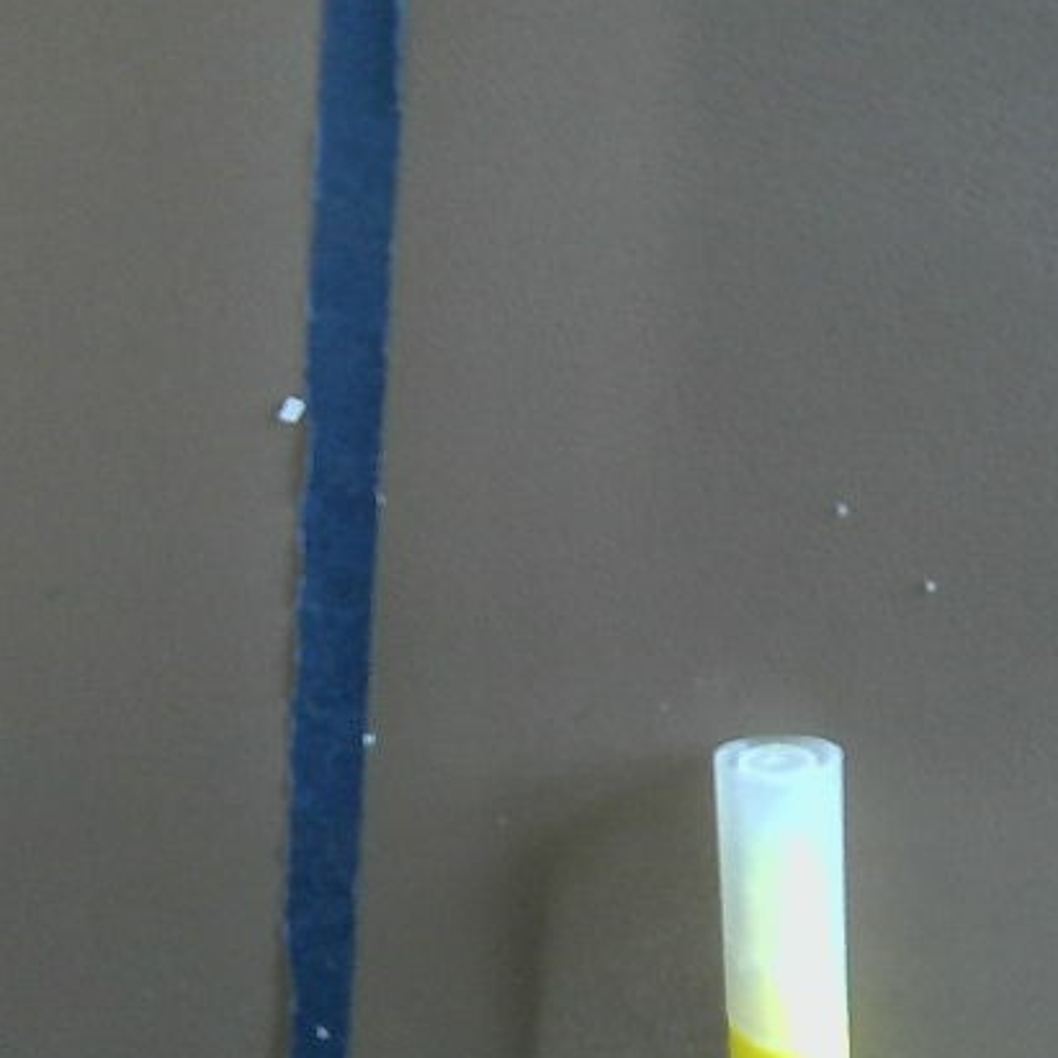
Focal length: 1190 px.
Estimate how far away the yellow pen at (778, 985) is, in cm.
15.1
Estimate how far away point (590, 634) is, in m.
0.152
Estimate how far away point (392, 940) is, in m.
0.163
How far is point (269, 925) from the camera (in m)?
0.164
